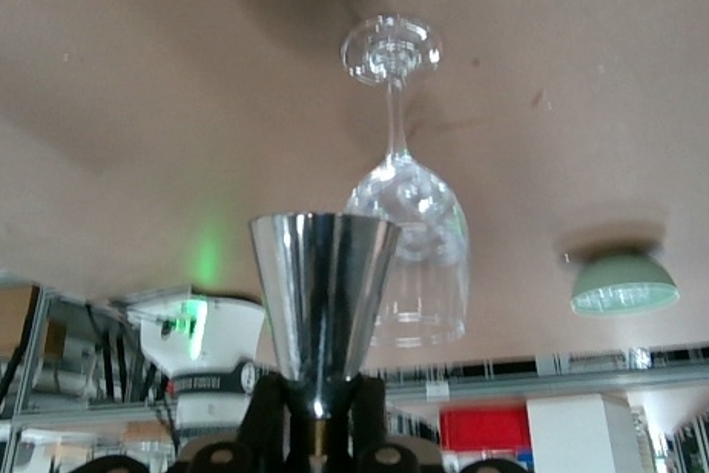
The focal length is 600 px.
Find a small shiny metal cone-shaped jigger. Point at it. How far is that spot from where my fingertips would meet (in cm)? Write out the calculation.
Where the fingertips would meet: pixel (319, 434), depth ≈ 16.4 cm
Small shiny metal cone-shaped jigger: pixel (323, 263), depth ≈ 13.6 cm
Forward = object depth − fingertip depth = 13.6 − 16.4 = -2.8 cm
Right of the fingertips ≈ 0.3 cm
Down from the fingertips ≈ -5.0 cm
Total distance = √(forward² + right² + down²) = √((-2.8)² + 0.3² + (-5.0)²) = 5.7 cm
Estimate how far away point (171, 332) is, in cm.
90.4
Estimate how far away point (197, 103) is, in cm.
46.0
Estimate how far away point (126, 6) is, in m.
0.365
